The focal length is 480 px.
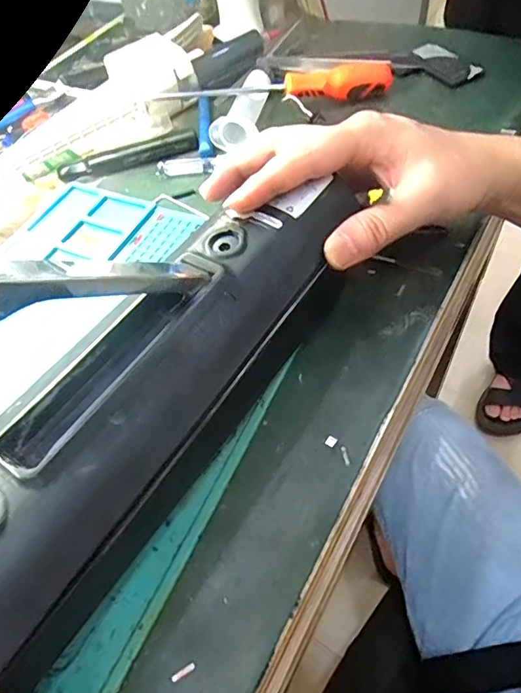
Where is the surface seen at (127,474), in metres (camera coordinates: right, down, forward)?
(-0.053, 0.051, 0.192)

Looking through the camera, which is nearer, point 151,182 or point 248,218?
point 248,218

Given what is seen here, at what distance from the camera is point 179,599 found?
8.71 inches

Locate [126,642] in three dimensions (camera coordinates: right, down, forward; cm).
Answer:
(-5.8, 12.9, 21.1)

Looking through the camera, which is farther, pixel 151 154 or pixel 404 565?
pixel 404 565

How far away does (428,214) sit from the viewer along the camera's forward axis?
249 mm

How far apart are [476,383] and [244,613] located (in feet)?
3.473

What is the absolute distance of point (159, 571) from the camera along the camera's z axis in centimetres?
22.8

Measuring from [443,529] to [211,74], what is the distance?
1.674 ft

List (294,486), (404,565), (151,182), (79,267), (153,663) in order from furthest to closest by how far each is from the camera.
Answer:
(404,565) > (151,182) > (79,267) > (294,486) > (153,663)

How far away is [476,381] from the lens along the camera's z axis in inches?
44.69

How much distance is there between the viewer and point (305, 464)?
0.252 metres

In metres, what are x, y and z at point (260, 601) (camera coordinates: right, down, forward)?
(0.000, 0.115, 0.217)

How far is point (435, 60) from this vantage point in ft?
1.531

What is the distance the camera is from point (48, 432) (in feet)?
0.656

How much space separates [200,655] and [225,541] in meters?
0.047

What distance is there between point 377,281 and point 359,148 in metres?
0.092

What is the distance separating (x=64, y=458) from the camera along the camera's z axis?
18.2 centimetres

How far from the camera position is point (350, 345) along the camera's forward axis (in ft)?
0.967

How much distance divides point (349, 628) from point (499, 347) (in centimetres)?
65.8

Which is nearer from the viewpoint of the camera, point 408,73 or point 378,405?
point 378,405

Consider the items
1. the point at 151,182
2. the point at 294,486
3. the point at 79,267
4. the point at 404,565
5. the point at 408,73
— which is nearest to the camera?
the point at 294,486

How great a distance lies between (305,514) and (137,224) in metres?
0.253
